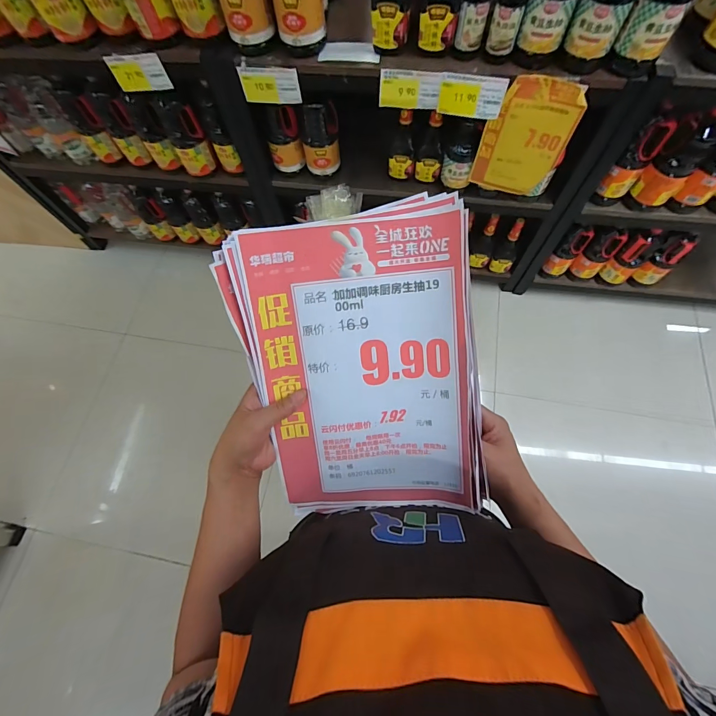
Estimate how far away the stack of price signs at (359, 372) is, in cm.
34.4
